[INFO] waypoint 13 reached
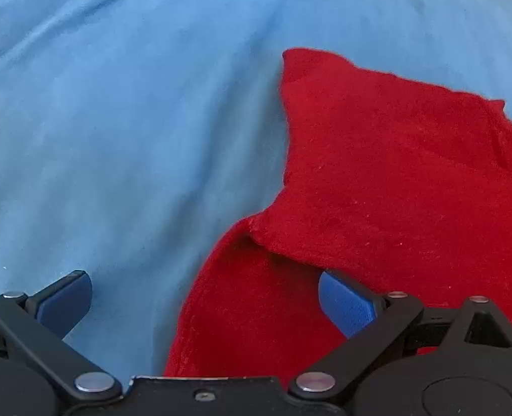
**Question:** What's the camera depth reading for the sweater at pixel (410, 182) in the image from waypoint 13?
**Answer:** approx. 7.0 in

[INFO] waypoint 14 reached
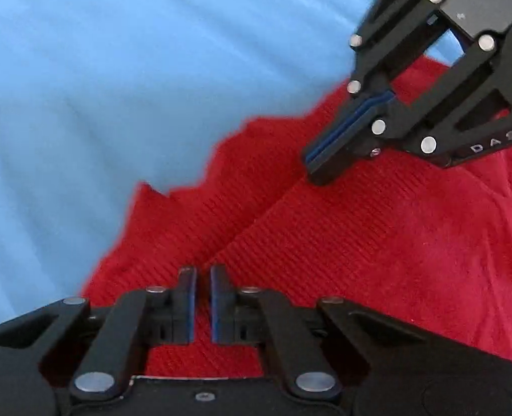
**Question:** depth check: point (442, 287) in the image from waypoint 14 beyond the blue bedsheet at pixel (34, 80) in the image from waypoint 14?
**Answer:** no

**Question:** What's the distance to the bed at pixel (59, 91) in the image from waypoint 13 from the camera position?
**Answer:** approx. 7.2 in

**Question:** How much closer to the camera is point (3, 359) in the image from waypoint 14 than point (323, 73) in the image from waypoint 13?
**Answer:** 5.9 in

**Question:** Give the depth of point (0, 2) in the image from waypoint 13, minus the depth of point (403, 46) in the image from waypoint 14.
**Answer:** 3.8 in

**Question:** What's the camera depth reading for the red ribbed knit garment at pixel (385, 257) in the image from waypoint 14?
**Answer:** approx. 6.6 in

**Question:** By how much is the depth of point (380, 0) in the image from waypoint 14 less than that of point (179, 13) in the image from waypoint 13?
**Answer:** 4.9 in

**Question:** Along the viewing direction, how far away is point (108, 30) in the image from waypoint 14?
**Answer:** approx. 9.5 in

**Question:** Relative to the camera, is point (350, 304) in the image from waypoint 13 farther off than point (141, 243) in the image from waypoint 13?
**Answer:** no

